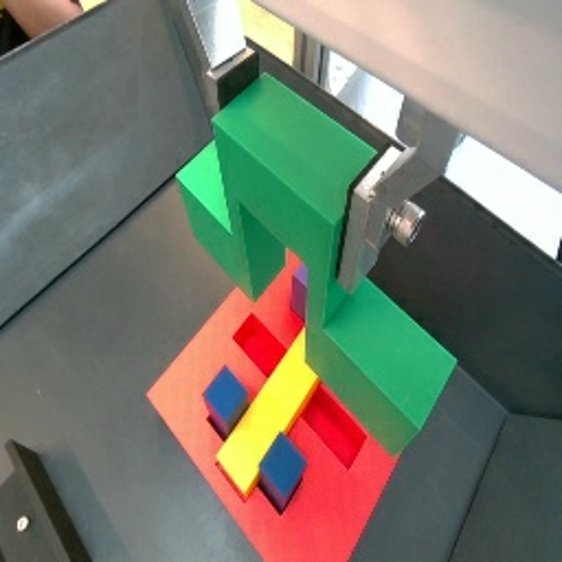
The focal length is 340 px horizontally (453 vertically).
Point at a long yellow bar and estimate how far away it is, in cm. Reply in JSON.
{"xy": [290, 385], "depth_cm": 34.4}
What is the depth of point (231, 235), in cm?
18.5
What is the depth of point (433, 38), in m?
0.06
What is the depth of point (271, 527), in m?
0.32
